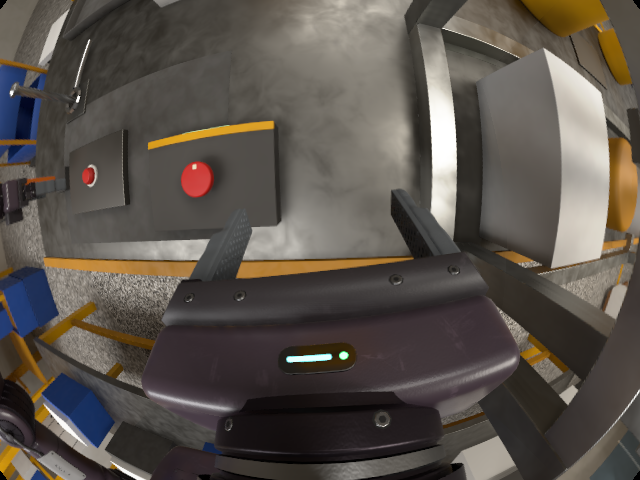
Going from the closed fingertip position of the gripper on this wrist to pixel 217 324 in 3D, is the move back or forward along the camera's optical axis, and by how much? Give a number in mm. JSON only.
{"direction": "back", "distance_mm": 97}

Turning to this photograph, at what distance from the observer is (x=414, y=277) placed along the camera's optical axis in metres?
0.070

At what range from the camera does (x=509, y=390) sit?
161mm

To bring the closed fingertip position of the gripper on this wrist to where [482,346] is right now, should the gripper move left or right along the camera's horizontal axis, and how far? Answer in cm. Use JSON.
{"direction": "right", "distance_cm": 4.1}

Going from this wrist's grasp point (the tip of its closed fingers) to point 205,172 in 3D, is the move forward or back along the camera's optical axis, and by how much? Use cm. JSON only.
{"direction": "forward", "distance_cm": 17.8}

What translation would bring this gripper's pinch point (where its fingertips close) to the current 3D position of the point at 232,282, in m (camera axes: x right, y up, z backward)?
(-0.030, -0.035, 0.084)

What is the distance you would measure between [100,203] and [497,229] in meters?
0.904

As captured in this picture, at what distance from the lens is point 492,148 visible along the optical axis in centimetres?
37.2

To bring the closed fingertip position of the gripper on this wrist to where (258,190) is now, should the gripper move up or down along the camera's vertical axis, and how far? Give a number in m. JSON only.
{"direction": "up", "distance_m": 0.062}

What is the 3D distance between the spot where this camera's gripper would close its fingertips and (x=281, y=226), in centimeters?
29.6

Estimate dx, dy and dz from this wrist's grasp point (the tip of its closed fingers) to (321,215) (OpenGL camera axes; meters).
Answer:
(0.004, 0.026, -0.283)

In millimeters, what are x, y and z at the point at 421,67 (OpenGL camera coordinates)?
(192, 327, -338)

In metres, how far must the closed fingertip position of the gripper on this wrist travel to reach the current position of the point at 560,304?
0.301

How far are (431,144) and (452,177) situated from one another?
0.072 m

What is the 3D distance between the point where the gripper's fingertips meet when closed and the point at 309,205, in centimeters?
28.2

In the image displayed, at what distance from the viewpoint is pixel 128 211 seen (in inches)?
17.03

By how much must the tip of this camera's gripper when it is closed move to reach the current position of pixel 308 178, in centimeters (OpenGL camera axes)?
(-2.0, 9.3, -26.6)

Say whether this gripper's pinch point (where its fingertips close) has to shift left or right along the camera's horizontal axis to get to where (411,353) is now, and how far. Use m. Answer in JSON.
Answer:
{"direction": "right", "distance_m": 0.023}

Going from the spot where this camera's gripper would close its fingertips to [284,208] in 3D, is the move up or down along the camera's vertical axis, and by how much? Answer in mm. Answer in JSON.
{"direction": "up", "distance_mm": 39}

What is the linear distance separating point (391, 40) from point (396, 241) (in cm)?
43.1
